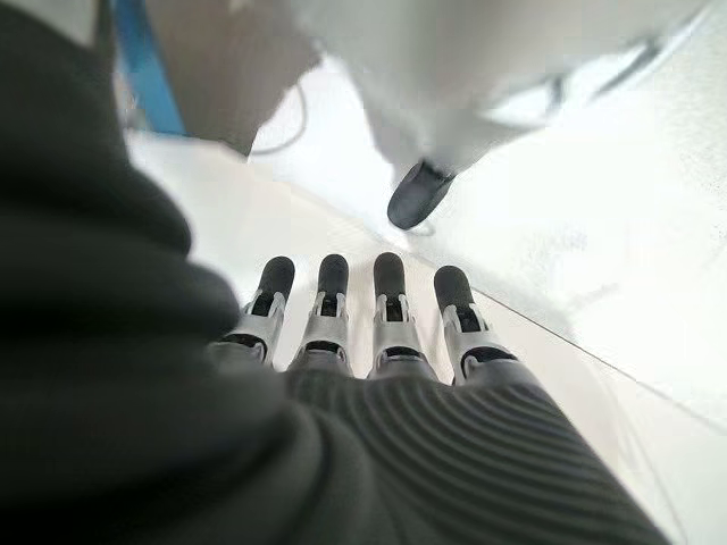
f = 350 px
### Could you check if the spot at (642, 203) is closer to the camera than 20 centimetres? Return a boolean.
false

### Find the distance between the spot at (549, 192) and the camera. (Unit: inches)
19.8 inches

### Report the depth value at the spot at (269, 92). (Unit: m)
0.630 metres

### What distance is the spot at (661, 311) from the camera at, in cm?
49.5 centimetres

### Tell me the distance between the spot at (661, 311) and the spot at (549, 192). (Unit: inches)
8.6 inches

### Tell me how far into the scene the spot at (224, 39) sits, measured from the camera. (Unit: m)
0.645 metres

